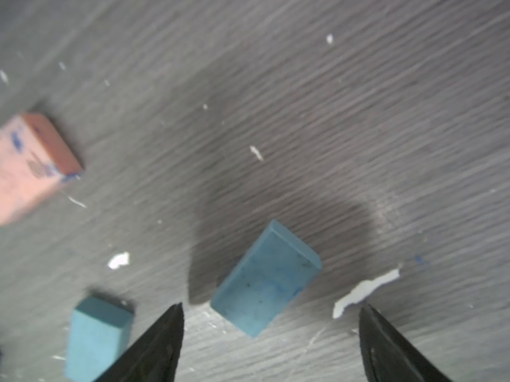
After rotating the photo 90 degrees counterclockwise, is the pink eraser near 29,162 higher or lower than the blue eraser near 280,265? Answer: Lower.
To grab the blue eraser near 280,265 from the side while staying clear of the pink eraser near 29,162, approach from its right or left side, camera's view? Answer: Right.
